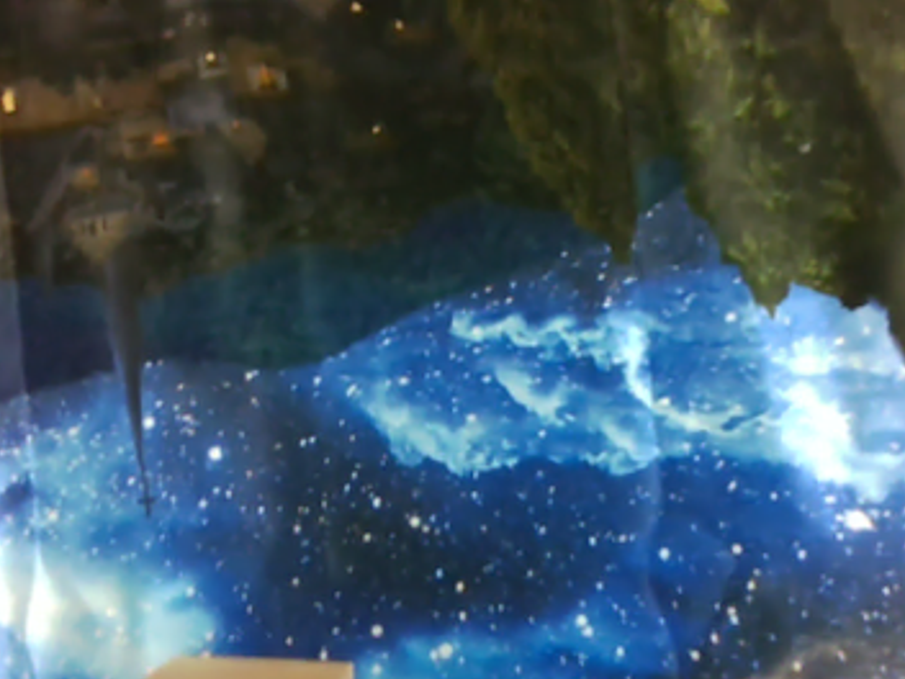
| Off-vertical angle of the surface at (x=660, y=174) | 90° |
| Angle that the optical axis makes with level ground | 84° |
